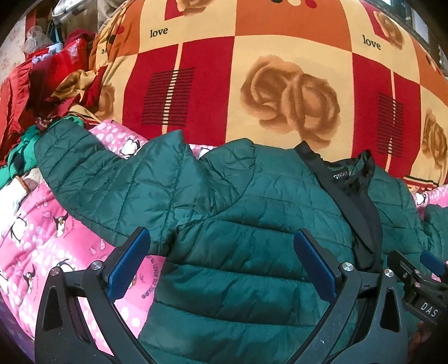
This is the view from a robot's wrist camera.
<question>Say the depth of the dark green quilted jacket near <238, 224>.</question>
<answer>6.8 inches</answer>
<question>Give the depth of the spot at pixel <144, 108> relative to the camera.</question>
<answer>13.7 inches</answer>
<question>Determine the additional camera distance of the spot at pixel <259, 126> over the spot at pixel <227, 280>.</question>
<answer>6.7 inches</answer>
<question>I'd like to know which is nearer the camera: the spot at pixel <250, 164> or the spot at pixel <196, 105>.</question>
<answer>the spot at pixel <250, 164></answer>
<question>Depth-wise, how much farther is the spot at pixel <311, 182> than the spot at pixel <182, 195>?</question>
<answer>2.6 inches</answer>
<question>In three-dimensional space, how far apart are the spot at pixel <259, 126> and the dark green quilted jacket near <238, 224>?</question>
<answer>8.1 inches</answer>
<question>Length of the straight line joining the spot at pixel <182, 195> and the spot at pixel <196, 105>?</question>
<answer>9.0 inches</answer>
